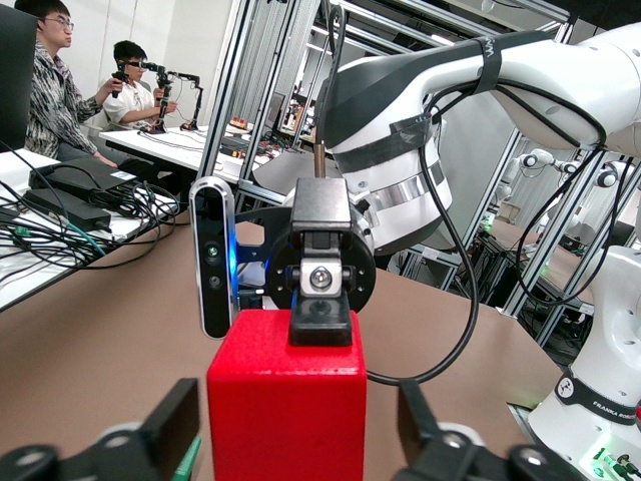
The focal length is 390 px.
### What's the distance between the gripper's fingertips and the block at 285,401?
Close to 1.7 inches.

